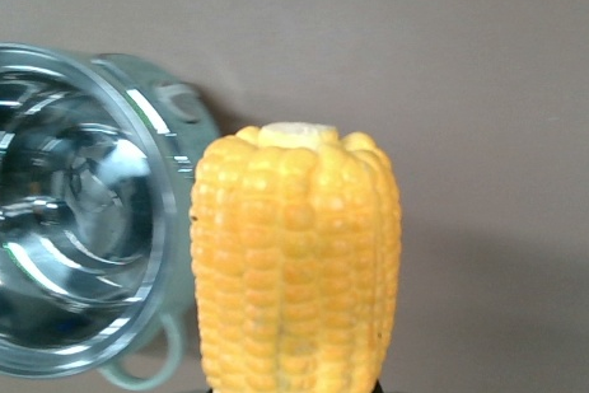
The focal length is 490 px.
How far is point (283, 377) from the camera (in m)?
0.11
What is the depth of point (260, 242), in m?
0.10
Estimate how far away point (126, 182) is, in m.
0.41
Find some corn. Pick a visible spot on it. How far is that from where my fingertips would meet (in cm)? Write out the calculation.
Where the fingertips would meet: pixel (306, 373), depth ≈ 16.4 cm
Corn: pixel (294, 211), depth ≈ 9.9 cm
Forward = object depth - fingertip depth = 9.9 - 16.4 = -6.5 cm
Right of the fingertips ≈ 0.2 cm
Down from the fingertips ≈ -5.6 cm
Straight-line distance = sqrt(forward^2 + right^2 + down^2) = sqrt((-6.5)^2 + 0.2^2 + (-5.6)^2) = 8.6 cm
